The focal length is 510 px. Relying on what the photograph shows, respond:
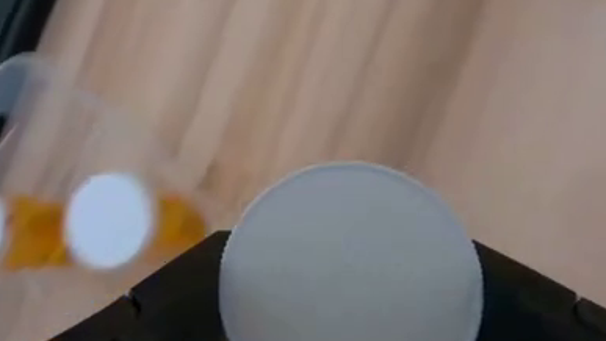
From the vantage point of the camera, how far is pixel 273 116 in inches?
11.60

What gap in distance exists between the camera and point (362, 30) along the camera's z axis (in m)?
0.291

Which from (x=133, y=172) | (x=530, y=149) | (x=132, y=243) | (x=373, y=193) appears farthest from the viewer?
(x=133, y=172)

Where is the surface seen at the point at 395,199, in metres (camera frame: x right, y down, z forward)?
(0.015, 0.005, 0.082)

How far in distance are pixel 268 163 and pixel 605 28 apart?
0.623 feet

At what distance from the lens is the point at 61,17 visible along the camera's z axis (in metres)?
0.342

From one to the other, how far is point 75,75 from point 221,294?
295mm

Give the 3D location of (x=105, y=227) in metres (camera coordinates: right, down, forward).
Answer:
(-0.089, 0.026, 0.227)

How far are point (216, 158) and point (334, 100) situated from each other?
76mm

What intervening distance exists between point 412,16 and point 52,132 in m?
0.237

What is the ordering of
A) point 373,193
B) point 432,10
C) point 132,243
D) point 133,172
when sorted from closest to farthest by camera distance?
point 373,193
point 132,243
point 432,10
point 133,172

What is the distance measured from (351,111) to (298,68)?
0.042m

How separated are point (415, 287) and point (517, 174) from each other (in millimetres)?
201

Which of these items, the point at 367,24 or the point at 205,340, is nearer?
the point at 205,340

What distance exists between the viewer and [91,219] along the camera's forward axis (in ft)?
0.750

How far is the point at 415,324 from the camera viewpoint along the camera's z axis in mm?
80

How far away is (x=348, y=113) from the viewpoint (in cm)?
28.5

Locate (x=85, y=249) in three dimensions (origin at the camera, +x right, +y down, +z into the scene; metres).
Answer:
(-0.098, 0.036, 0.226)

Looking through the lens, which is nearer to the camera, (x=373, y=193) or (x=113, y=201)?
(x=373, y=193)

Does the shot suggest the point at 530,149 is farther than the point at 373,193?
Yes

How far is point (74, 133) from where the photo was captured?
1.063ft

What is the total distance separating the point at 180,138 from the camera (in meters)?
0.306

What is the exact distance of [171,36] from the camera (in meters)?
0.319
